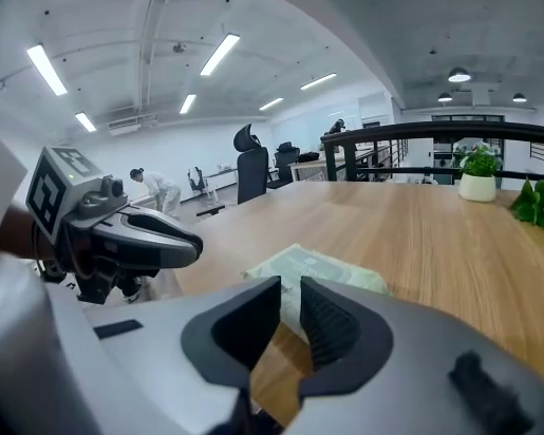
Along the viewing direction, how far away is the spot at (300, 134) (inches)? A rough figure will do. The spot at (300, 134) sits about 212 in away.
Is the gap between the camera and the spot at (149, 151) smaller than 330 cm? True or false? false
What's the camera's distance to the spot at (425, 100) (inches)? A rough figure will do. 118 in, roughly.
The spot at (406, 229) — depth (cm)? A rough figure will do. Somewhere near 29 cm.
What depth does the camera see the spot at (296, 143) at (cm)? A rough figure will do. Estimated at 560 cm.
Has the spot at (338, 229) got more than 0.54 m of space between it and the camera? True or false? false
